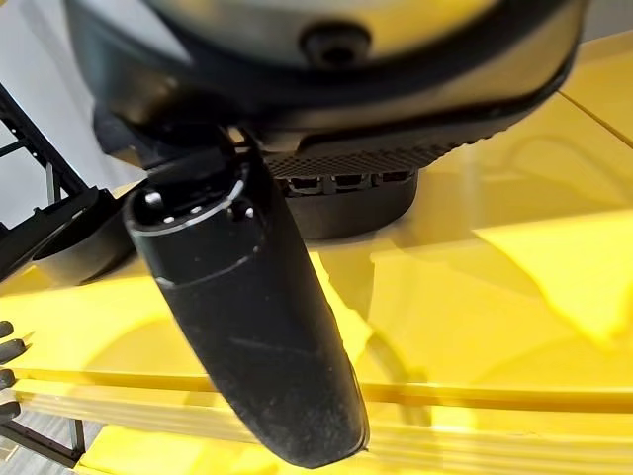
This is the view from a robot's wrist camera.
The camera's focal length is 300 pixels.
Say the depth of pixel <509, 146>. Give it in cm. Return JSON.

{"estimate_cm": 25.0}

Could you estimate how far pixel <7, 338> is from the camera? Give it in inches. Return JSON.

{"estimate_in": 12.2}

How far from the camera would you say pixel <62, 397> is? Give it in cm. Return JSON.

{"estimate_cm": 22.2}

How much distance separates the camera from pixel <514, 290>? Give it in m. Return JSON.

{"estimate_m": 0.146}

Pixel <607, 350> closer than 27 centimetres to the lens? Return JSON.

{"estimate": true}

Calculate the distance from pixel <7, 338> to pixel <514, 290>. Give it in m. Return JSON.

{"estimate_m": 0.459}

